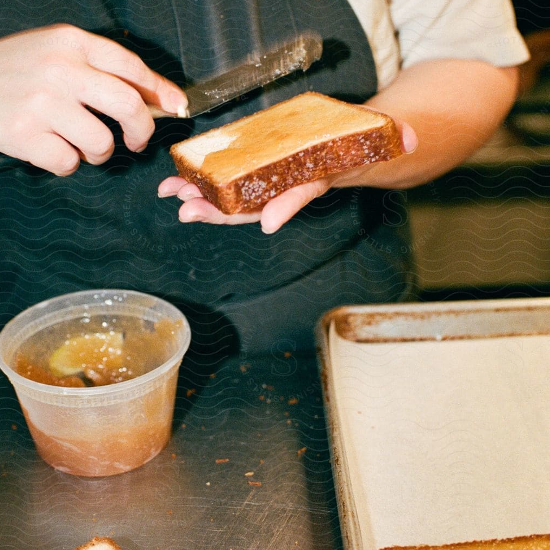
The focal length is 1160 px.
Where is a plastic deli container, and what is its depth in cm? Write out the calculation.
Pixel: (99, 408)
Endpoints: (91, 291), (103, 476)
Apparent size = sqrt((103 - 91)^2 + (476 - 291)^2) = 185 px
Real size: about 10.1 cm
Distance = focal length * real size / apparent size = 1160 * 10.1 / 185 = 63.3 cm
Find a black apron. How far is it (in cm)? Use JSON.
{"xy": [179, 44], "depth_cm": 73.4}
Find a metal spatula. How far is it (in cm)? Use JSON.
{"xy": [194, 94], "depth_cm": 68.5}
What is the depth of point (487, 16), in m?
0.802
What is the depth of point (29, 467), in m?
0.643
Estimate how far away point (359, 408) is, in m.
0.675
